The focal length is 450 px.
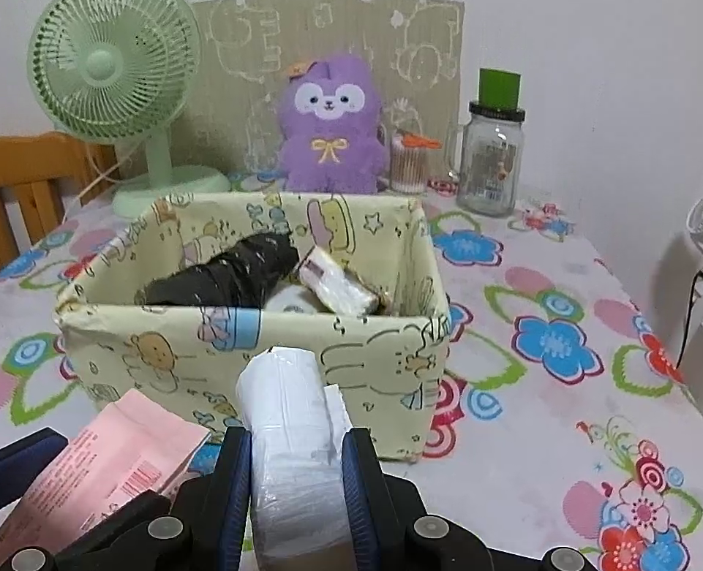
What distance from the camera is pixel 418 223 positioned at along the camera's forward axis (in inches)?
11.10

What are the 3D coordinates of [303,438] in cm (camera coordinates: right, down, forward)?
(-1.2, 4.1, 11.5)

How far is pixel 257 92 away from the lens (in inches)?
24.81

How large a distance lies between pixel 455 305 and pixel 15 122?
2.664ft

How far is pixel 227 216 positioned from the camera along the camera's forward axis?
1.052ft

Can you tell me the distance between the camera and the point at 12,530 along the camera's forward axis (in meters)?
0.10

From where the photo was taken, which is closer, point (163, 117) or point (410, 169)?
point (163, 117)

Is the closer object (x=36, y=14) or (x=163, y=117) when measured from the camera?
(x=163, y=117)

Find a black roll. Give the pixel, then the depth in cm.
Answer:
[225,270], 23.6 cm

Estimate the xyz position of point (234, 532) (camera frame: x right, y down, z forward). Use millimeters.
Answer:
(-22, 49, 77)

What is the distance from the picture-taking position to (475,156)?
1.749 ft

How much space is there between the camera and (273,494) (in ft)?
0.34

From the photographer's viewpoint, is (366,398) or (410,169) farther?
(410,169)

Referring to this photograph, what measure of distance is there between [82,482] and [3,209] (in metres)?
0.89

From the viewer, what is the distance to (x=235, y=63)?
605 millimetres

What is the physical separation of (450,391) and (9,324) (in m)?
0.39

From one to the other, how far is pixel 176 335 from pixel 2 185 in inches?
31.12

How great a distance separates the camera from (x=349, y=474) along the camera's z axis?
10.2 cm
